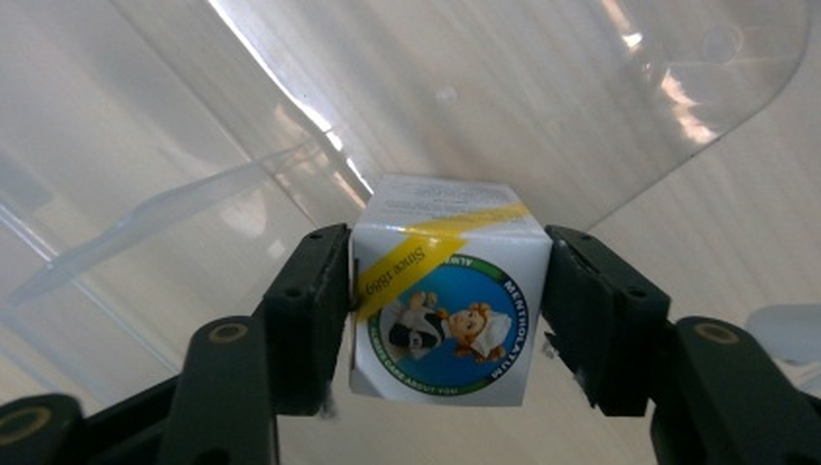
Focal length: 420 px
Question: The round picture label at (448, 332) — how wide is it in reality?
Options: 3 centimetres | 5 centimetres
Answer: 3 centimetres

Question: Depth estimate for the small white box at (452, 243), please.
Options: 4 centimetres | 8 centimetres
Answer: 8 centimetres

